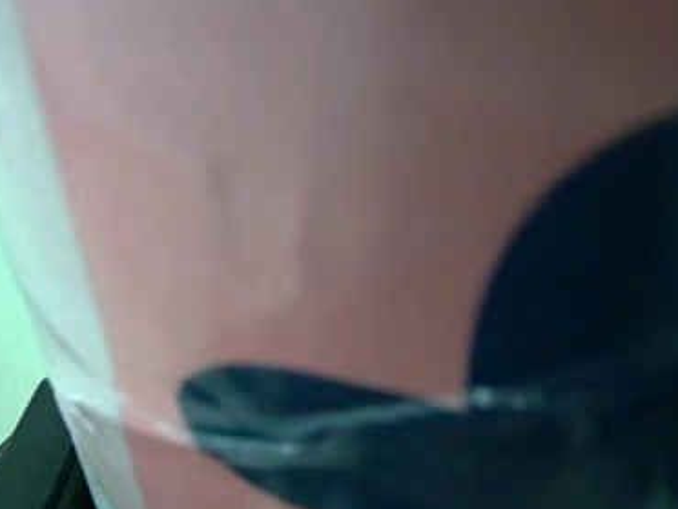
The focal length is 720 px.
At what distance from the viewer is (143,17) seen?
0.151 ft

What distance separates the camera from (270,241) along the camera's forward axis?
1.92 inches

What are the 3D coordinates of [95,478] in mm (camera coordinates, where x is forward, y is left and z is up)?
(62, 22, -20)

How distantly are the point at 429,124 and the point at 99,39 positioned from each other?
22mm

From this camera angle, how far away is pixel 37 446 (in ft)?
0.222

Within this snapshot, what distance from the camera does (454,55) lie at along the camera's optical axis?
0.044 m

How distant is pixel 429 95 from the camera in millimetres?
45

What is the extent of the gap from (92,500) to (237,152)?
0.039m

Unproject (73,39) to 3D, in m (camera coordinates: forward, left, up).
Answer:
(0.048, 0.018, 0.014)

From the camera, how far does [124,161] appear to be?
0.164ft

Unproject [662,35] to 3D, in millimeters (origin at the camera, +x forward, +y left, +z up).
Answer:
(45, -20, 14)

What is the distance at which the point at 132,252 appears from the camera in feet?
0.172

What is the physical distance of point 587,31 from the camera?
0.045m

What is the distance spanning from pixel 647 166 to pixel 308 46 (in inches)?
0.94

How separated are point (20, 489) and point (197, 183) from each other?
36 mm

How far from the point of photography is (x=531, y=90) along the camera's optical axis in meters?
0.045
